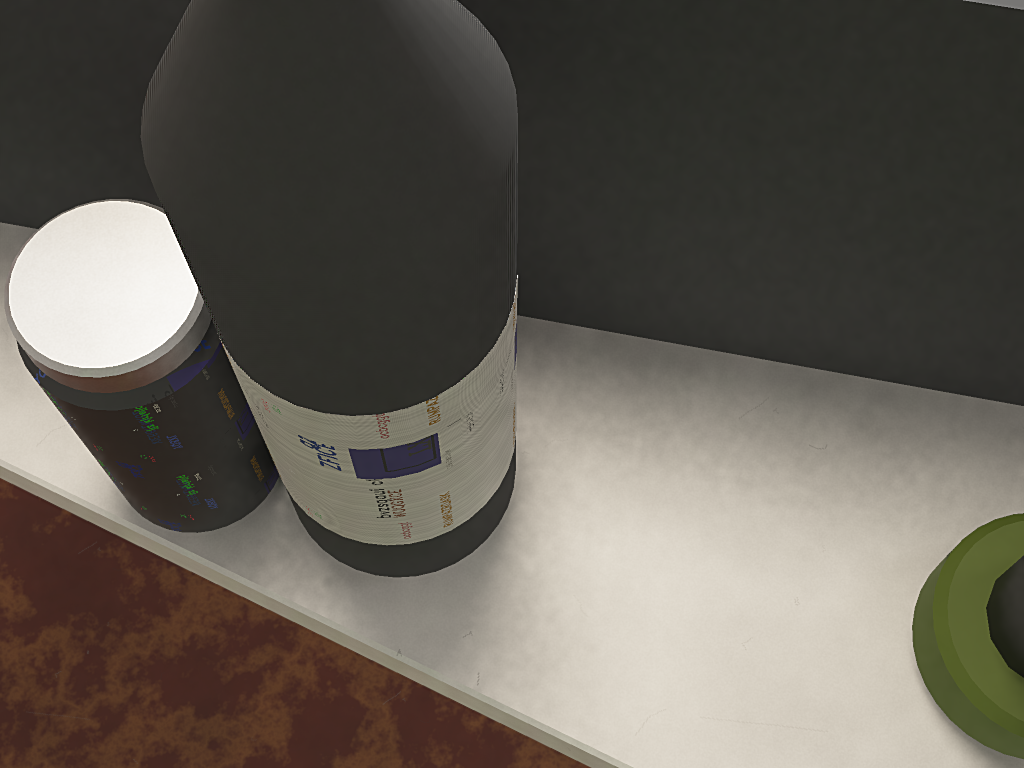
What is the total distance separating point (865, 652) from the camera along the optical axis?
1.651 ft

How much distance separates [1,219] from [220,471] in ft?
0.595

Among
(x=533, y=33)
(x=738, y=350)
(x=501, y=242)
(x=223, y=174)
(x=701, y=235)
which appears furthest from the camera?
(x=738, y=350)

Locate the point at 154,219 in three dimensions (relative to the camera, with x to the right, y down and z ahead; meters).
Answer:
(-0.108, -0.050, 0.414)

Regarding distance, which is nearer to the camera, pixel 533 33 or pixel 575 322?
pixel 533 33

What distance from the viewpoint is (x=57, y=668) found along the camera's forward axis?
49.99 inches

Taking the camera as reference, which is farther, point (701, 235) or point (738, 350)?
point (738, 350)

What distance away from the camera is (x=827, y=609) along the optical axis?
1.673 ft

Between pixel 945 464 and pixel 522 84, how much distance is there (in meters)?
0.235

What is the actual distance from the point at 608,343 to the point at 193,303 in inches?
7.97

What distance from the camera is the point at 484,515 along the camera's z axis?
494 mm

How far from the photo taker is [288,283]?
306 millimetres

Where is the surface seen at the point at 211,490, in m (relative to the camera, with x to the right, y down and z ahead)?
(-0.106, 0.037, 0.483)

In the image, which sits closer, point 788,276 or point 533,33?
point 533,33

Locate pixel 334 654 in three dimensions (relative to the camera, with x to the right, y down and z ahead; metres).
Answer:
(-0.165, 0.251, 1.275)

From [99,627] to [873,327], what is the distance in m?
0.966

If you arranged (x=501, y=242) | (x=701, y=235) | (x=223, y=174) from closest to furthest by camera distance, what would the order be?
(x=223, y=174), (x=501, y=242), (x=701, y=235)

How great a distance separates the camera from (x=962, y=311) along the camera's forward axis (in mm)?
488

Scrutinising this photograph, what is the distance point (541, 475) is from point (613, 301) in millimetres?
73

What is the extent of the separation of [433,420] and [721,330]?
184 millimetres

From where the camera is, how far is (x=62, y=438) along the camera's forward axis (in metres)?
0.538

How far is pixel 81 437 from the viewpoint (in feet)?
1.473

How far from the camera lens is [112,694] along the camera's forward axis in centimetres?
126.0
